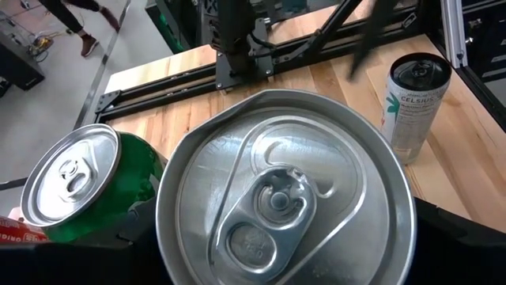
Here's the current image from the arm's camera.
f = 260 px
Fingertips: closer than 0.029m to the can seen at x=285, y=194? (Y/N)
N

